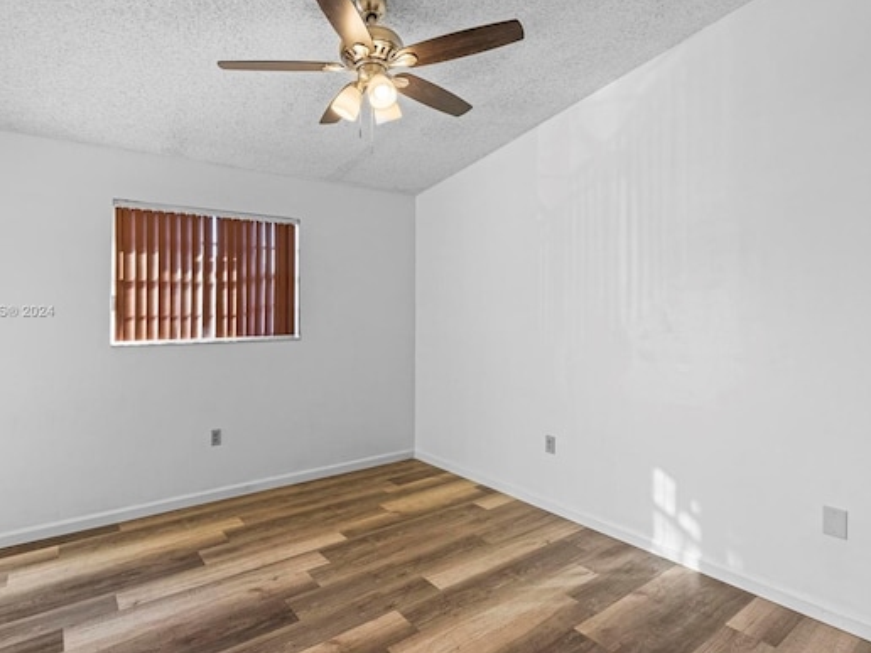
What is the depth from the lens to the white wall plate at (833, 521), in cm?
224.6
